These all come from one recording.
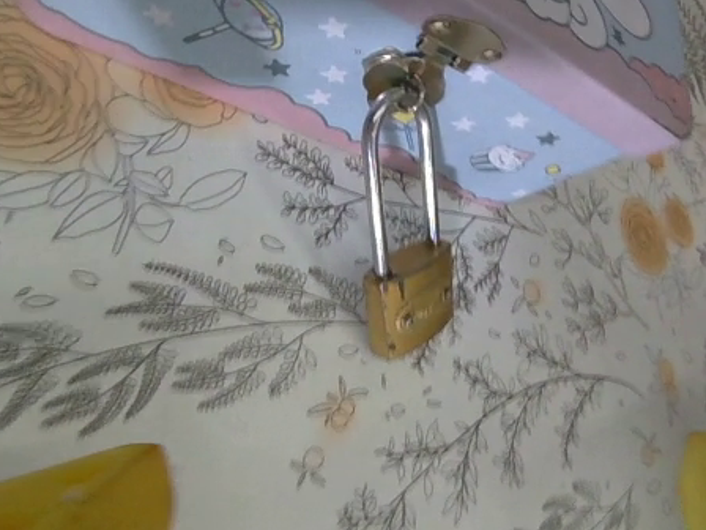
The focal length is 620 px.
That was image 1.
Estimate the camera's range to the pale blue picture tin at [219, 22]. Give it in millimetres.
139 mm
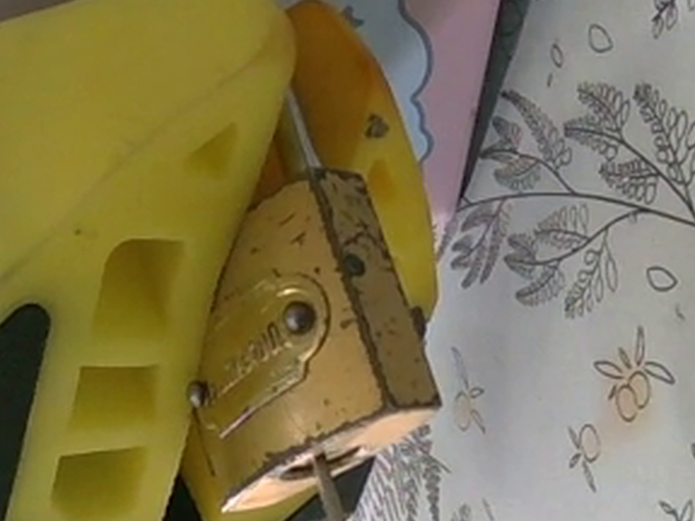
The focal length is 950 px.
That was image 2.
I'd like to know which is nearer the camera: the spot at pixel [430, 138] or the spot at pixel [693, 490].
the spot at pixel [693, 490]
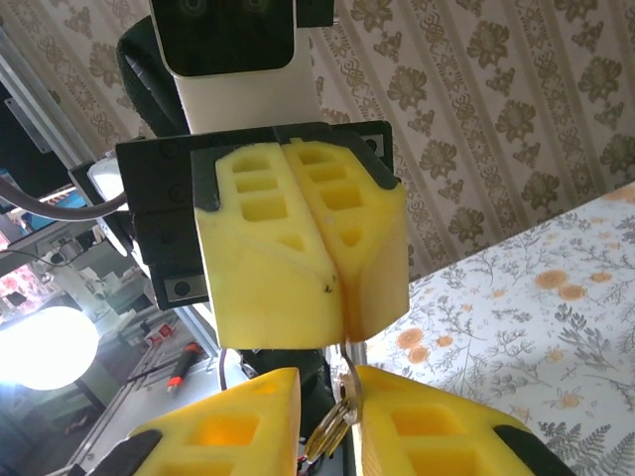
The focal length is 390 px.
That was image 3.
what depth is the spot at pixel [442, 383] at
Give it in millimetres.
451 mm
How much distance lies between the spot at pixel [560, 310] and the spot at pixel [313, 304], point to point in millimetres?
483 mm
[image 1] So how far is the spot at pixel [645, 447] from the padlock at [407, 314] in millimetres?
145 mm
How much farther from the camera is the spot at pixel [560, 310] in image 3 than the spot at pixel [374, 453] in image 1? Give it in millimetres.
282 mm
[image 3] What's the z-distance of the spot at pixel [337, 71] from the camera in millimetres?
639 mm
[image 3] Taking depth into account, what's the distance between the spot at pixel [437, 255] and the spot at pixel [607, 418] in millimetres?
435 mm
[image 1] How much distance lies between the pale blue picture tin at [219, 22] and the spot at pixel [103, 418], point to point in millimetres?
90 mm
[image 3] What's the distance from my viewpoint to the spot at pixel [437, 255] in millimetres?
745 mm
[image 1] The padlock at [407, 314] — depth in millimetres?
169 mm
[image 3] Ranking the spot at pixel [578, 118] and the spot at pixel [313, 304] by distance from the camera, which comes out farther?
the spot at pixel [578, 118]
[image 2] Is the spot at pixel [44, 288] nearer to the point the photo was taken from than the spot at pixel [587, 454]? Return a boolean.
true
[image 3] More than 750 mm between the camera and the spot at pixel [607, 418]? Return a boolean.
false
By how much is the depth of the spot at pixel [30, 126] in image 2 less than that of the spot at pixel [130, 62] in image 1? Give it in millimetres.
67 mm
